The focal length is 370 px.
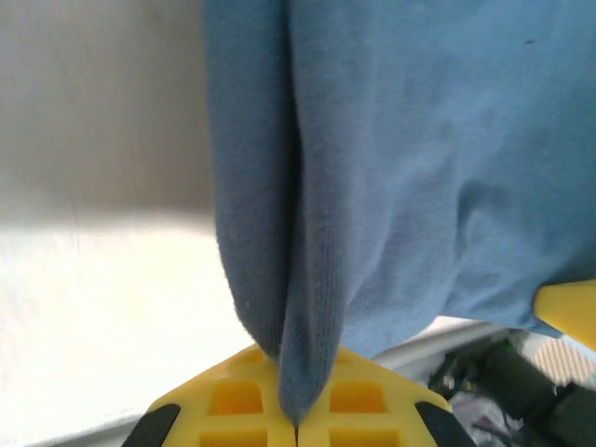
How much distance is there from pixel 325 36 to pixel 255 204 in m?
0.037

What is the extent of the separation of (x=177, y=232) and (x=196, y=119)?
0.037m

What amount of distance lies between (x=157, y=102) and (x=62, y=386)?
0.104 meters

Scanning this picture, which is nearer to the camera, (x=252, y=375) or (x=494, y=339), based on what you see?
(x=252, y=375)

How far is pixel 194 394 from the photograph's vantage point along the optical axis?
66 mm

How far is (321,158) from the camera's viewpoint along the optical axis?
0.073 m

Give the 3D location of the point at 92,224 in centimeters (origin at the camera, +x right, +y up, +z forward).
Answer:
(-5.5, 0.0, 10.1)

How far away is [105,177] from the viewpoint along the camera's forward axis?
96 millimetres

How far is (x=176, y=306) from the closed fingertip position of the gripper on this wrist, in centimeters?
6.1

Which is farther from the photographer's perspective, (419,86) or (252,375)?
(419,86)

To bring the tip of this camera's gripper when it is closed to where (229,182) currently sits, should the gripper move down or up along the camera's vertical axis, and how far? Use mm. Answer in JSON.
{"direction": "up", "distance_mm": 44}

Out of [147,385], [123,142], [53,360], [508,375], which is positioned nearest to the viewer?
[123,142]

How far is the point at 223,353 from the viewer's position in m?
0.165

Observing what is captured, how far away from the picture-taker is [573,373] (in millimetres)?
608

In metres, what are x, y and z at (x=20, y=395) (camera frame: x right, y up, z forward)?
(-0.090, -0.056, 0.119)

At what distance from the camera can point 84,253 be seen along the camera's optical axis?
104mm

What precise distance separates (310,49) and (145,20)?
3.9 centimetres

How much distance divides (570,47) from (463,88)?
56mm

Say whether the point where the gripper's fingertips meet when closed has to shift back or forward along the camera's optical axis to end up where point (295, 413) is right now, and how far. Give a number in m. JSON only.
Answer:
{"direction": "back", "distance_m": 0.030}

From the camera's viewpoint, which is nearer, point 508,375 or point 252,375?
point 252,375

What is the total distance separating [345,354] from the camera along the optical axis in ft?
0.269

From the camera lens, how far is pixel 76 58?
0.079 meters

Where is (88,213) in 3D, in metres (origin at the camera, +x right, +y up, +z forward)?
(-0.055, 0.003, 0.098)

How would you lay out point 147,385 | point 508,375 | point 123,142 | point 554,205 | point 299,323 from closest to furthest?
point 299,323, point 123,142, point 147,385, point 554,205, point 508,375

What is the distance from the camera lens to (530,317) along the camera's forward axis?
0.187 metres

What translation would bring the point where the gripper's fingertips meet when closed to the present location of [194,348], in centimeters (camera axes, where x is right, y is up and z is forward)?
(-4.2, -1.7, 6.0)
